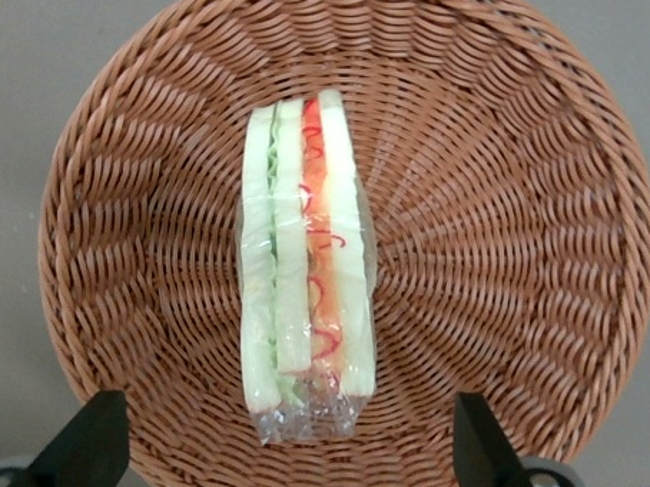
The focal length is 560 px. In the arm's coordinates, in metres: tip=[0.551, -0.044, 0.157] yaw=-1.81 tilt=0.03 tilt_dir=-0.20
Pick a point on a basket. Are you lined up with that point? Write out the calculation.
Basket: pixel (504, 302)
Where the gripper would land: (300, 364)
Error right in the picture ~ 0.105 m
Error up in the picture ~ -0.012 m (measured in the arm's xy plane; from this camera angle, the point appears above the landing spot)
Picture right, in the arm's axes = (cos(yaw), sin(yaw)) = (cos(-1.81), sin(-1.81)) = (-0.237, -0.972)
Picture up, in the arm's axes = (-sin(yaw), cos(yaw)) = (0.972, -0.237)
Move = error right * picture right + error up * picture up = 0.105 * (-0.237, -0.972) + (-0.012) * (0.972, -0.237) = (-0.037, -0.099) m
New position = tip + move = (0.551, -0.044) + (-0.037, -0.099) = (0.514, -0.143) m
Length of the move = sqrt((-0.037)**2 + (-0.099)**2) = 0.106 m
Lined up (within 0.02 m)? 0.106 >= 0.02, so no
